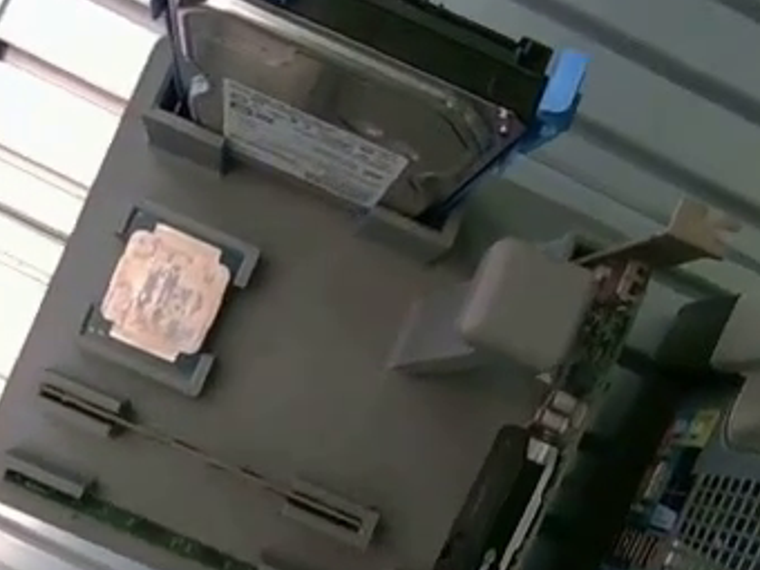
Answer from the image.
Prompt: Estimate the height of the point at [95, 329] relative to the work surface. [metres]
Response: 0.020 meters

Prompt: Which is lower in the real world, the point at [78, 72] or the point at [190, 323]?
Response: the point at [78, 72]

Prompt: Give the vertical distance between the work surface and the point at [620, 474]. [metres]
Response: 0.016 meters

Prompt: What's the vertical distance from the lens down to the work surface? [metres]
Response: 0.375 meters

